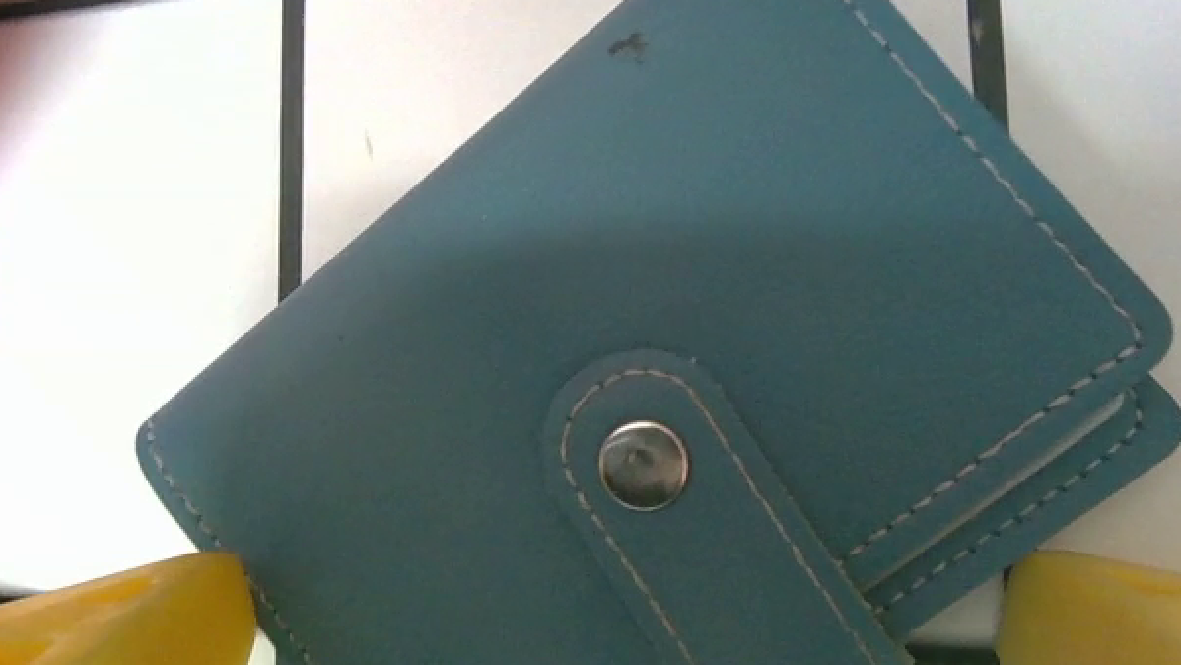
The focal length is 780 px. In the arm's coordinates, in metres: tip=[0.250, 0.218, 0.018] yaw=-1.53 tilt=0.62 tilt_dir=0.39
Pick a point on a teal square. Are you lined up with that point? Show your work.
Teal square: at (653, 354)
Going straight down, the gripper lands at: (629, 590)
Error right in the image ≈ 0.006 m
Error up in the image ≈ 0.028 m
Image right, in the arm's axes = (cos(yaw), sin(yaw)) = (cos(-1.53), sin(-1.53)) = (0.041, -0.999)
Image up, in the arm's axes = (-sin(yaw), cos(yaw)) = (0.999, 0.041)
Move = error right × image right + error up × image up = 0.006 × (0.041, -0.999) + 0.028 × (0.999, 0.041) = (0.028, -0.005) m
Target = tip + move = (0.250, 0.218) + (0.028, -0.005) = (0.278, 0.213) m
Length of the move = √(0.028² + (-0.005)²) = 0.028 m
Lined up (within 0.02 m)? 0.028 ≥ 0.02, so no
